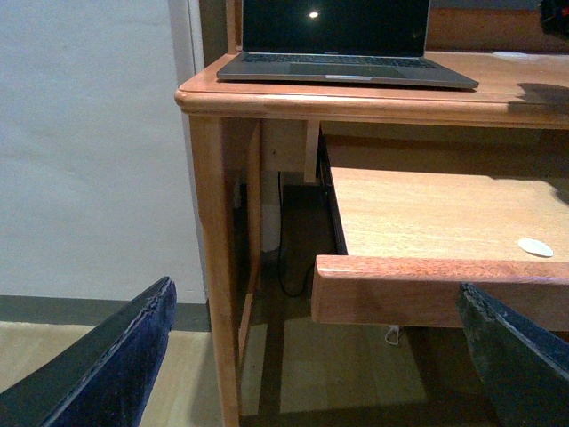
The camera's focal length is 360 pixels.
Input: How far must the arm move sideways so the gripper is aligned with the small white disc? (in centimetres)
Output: 19.3 cm right.
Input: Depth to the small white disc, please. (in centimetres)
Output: About 28.2 cm.
